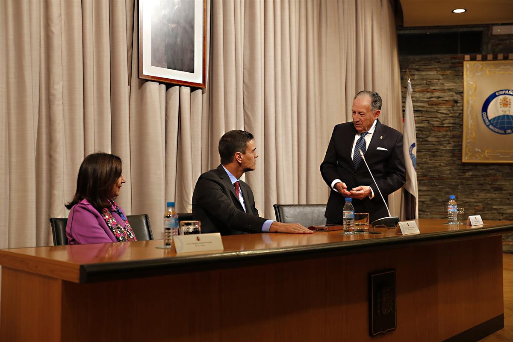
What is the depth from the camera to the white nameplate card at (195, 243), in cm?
158.4
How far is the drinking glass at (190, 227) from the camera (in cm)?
173.9
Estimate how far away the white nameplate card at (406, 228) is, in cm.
230.5
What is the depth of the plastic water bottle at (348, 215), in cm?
236.7
